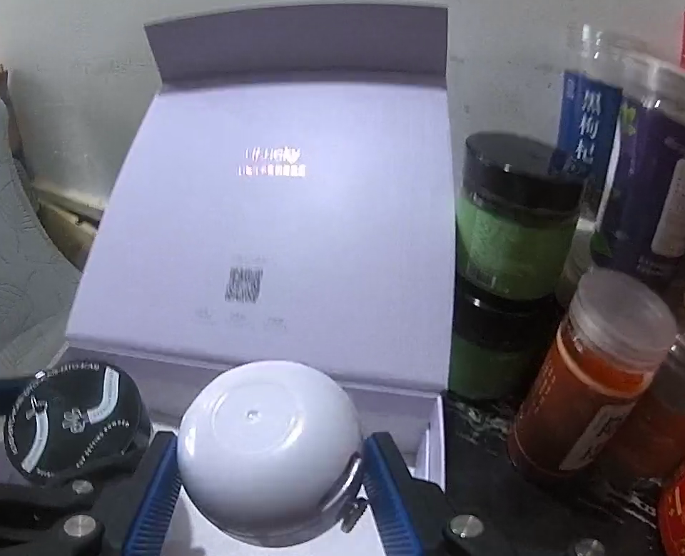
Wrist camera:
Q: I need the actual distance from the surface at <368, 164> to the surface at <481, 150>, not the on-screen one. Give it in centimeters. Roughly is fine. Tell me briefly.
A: Roughly 7 centimeters in a straight line.
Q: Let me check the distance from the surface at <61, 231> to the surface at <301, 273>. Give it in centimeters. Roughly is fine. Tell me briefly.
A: Close to 84 centimeters.
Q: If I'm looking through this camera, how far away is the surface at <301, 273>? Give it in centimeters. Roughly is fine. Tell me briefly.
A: Around 24 centimeters.
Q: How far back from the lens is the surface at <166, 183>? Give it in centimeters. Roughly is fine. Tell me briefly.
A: Around 27 centimeters.
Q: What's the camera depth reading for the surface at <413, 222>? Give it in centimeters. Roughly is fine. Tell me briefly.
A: 25 centimeters.
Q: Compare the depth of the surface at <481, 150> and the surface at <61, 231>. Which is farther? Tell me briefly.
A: the surface at <61, 231>
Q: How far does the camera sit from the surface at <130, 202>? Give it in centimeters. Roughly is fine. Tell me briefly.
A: Depth: 27 centimeters.
